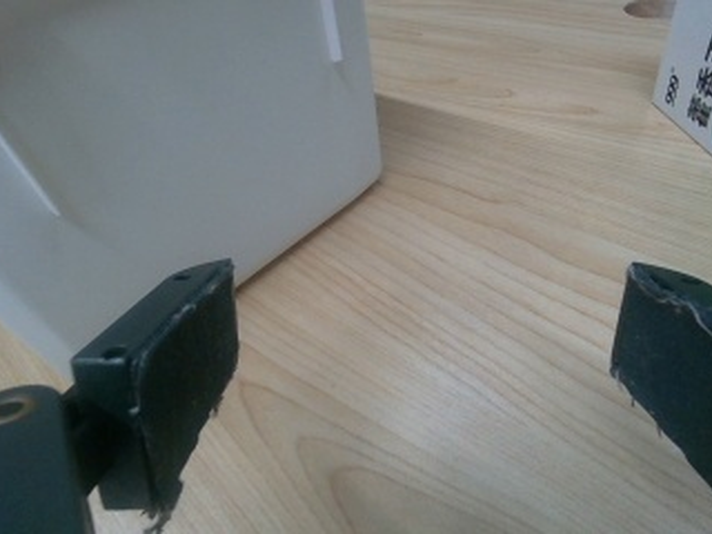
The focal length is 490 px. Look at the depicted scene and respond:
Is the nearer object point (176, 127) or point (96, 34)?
point (96, 34)

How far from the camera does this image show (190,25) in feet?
0.439

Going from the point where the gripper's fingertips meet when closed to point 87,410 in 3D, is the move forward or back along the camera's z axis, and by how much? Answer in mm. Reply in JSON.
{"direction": "back", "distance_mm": 47}

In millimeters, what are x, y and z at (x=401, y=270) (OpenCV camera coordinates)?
(18, 1, 189)

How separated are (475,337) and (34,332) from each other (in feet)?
0.437

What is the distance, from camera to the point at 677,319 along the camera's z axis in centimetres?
7.5

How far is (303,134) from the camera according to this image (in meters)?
0.180

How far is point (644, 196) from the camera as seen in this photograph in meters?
0.196

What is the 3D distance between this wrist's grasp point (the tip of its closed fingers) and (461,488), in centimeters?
5.6

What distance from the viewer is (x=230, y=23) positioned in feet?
0.464

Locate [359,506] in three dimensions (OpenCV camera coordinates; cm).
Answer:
(0.1, 6.3, 12.8)

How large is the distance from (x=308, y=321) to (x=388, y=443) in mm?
56

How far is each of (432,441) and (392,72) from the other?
0.263 metres

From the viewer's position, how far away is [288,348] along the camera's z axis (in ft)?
0.558

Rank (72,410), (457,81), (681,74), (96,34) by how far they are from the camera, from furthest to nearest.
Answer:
(457,81) → (681,74) → (96,34) → (72,410)

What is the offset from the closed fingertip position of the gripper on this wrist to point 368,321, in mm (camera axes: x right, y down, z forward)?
(-9, 13, 61)

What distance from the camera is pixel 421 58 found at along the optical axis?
1.101 ft

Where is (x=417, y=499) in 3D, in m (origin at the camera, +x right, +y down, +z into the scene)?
(0.016, 0.061, 0.126)

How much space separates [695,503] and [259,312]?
0.145 m

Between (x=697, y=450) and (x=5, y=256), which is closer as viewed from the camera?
(x=697, y=450)

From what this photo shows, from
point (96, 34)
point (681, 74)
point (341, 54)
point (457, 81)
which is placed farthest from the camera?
point (457, 81)

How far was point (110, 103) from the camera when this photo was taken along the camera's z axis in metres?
0.128

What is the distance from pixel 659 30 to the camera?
0.310m

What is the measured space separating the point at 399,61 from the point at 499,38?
0.075 m

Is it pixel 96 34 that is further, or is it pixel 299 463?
pixel 299 463

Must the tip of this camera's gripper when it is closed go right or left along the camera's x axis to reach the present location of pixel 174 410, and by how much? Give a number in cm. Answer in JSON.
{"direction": "left", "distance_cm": 4.1}
